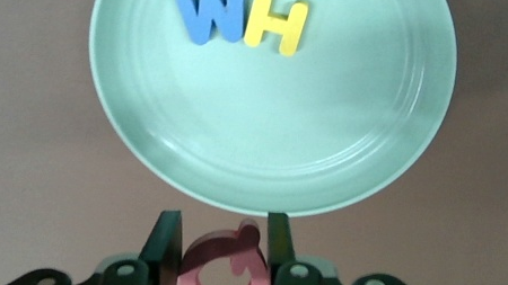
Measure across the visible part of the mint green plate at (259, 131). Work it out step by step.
Physical size ≈ 19.7 cm
Edge pixels: (90, 50), (455, 50)
Apparent size = 455 - 90 = 365 px
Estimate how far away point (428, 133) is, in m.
0.24
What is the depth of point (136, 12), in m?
0.25
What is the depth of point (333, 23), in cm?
24.5
